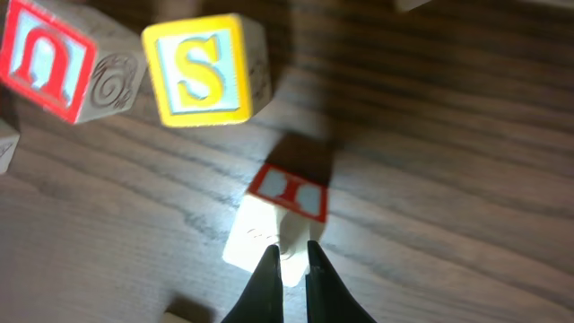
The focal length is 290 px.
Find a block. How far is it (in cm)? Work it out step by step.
Position in the image: (206, 52)
Edge pixels: (201, 18), (215, 125)
Apparent size = √((215 − 201)² + (125 − 18)²) = 108 px
Real size ≈ 3.0 cm
Distance from the camera = focal length × real size / apparent size = 290 × 3.0 / 108 = 8.1 cm
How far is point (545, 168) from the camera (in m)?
0.11
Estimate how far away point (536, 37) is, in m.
0.09
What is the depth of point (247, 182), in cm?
12.8
